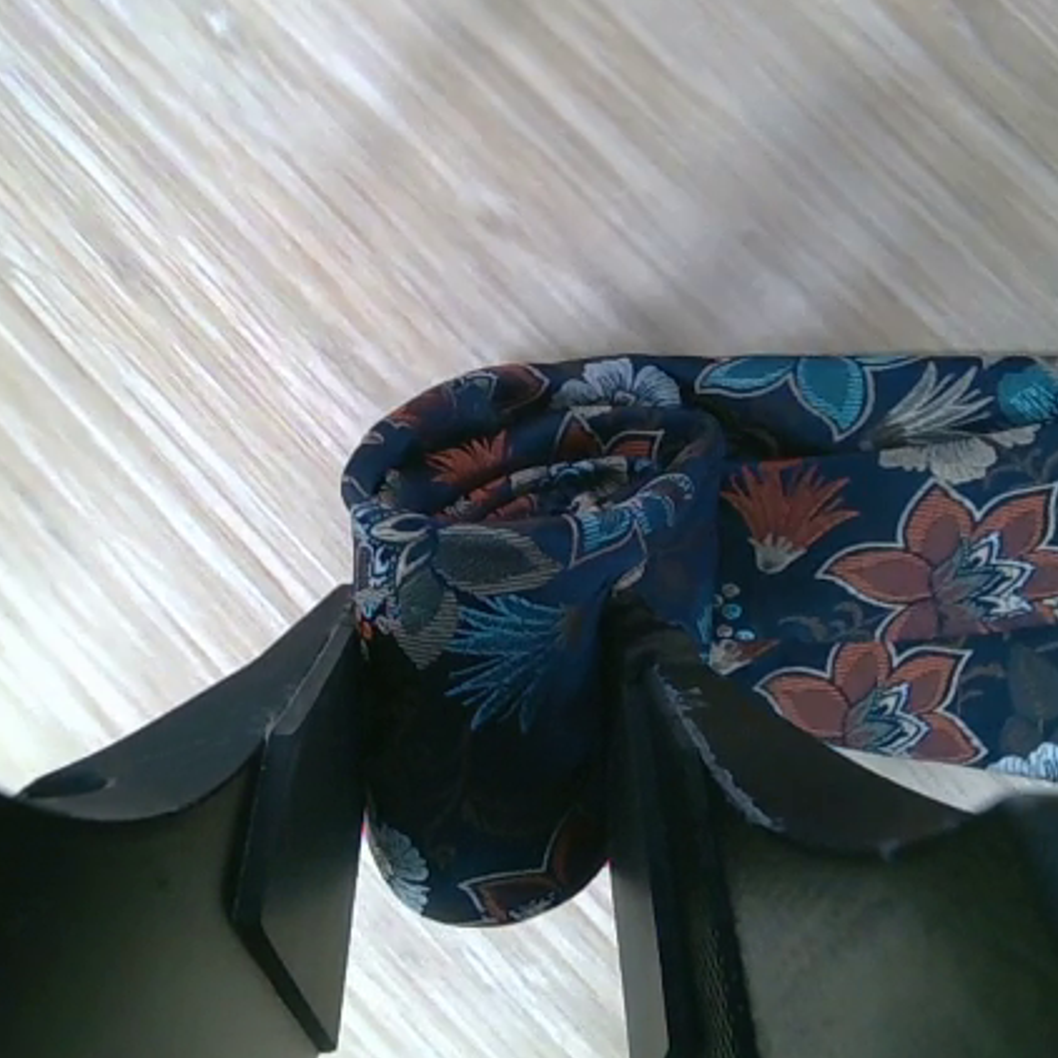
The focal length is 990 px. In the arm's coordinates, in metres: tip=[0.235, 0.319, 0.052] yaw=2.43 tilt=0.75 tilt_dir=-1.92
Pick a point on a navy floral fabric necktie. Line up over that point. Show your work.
Navy floral fabric necktie: pixel (1006, 565)
Going straight down, the gripper lands at: (486, 613)
Offset right in the image ≈ 0.076 m
Offset up in the image ≈ 0.007 m
Image right, in the arm's axes = (cos(yaw), sin(yaw)) = (cos(2.43), sin(2.43)) = (-0.757, 0.653)
Image up, in the arm's axes = (-sin(yaw), cos(yaw)) = (-0.653, -0.757)
Move = offset right × image right + offset up × image up = 0.076 × (-0.757, 0.653) + 0.007 × (-0.653, -0.757) = (-0.062, 0.044) m
Target = tip + move = (0.235, 0.319) + (-0.062, 0.044) = (0.173, 0.363) m
Distance to move = √((-0.062)² + 0.044²) = 0.076 m
Already lined up (within 0.02 m)? 0.076 ≥ 0.02, so no
